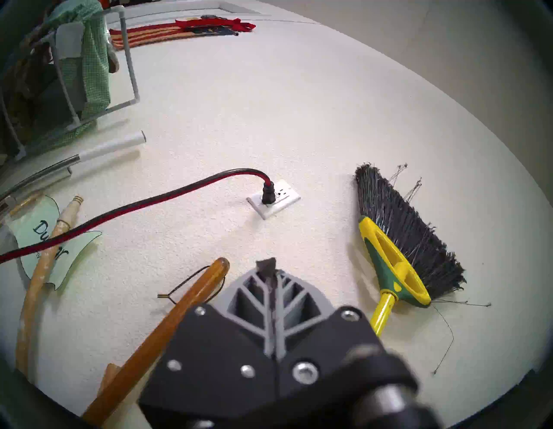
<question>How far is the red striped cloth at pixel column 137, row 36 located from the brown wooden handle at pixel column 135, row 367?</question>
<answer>147.8 centimeters.</answer>
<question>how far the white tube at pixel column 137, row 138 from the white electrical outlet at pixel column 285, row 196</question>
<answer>37.5 centimeters.</answer>
